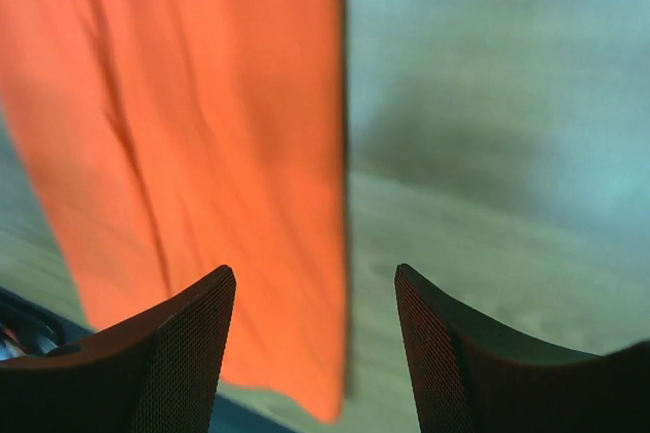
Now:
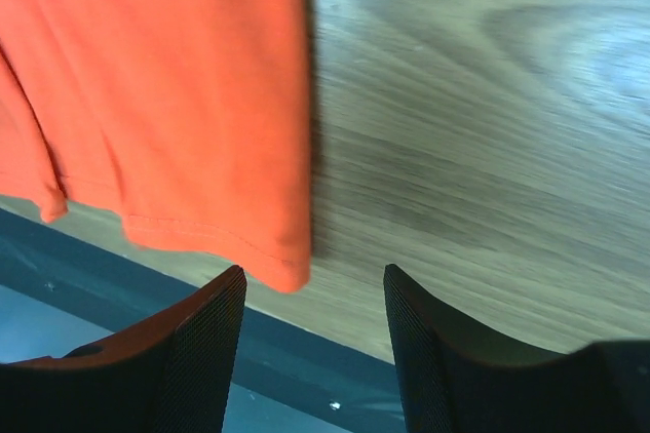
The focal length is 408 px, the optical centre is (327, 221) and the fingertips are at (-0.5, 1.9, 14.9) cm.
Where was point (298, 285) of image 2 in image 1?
[334, 415]
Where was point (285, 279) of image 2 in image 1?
[325, 408]
